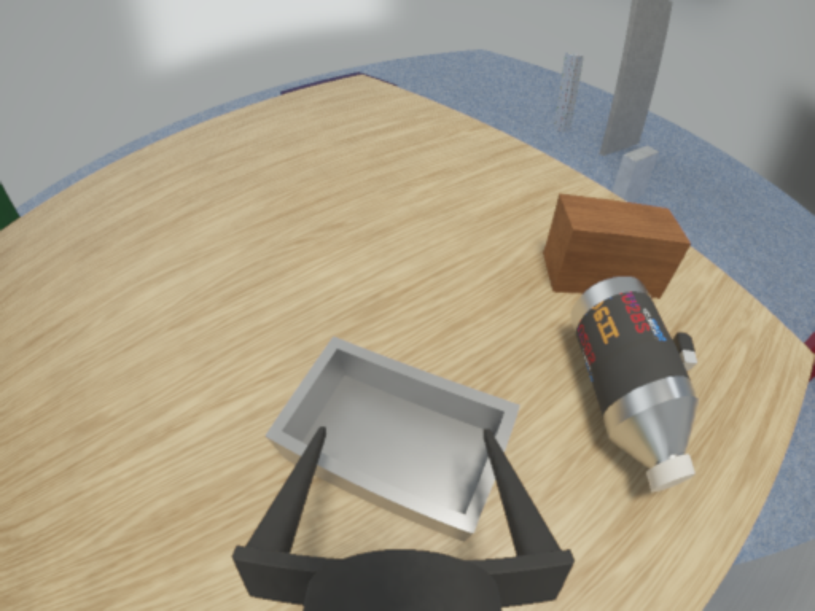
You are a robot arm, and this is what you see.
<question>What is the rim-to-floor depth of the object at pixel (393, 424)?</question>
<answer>3 cm.</answer>
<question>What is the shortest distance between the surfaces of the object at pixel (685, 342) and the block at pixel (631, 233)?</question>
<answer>5 cm.</answer>
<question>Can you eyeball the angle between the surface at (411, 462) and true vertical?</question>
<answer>90 degrees.</answer>
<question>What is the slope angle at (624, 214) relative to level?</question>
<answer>0 degrees.</answer>
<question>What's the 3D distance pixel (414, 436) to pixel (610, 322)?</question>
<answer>15 cm.</answer>
